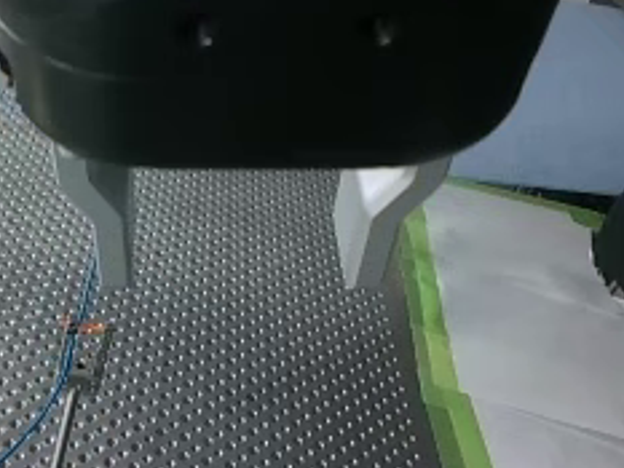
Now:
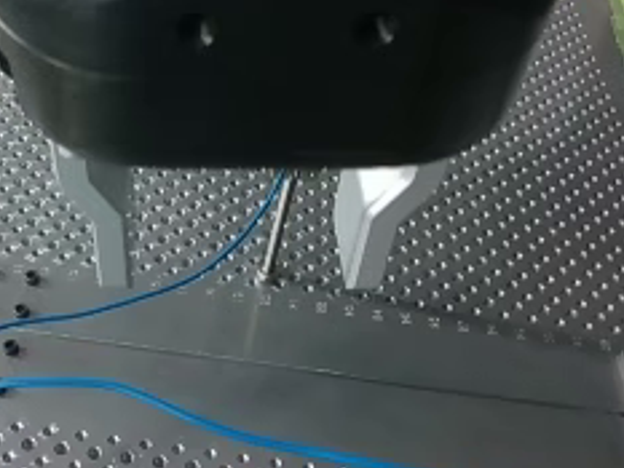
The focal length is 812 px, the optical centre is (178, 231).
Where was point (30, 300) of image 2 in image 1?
out of view
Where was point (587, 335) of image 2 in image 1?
out of view
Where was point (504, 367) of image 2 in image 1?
out of view
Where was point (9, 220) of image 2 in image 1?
out of view
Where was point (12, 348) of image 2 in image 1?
out of view
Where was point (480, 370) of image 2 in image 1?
out of view
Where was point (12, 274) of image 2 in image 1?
out of view
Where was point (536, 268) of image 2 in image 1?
out of view
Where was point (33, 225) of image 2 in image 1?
out of view
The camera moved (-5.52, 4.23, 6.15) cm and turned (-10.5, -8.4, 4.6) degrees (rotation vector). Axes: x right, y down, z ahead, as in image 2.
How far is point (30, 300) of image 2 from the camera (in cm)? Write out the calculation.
Match in image 1: out of view, so can't triangulate
Depth ≈ 56.6 cm
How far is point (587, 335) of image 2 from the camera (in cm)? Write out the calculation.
Match in image 1: out of view, so can't triangulate
Depth ≈ 57.9 cm
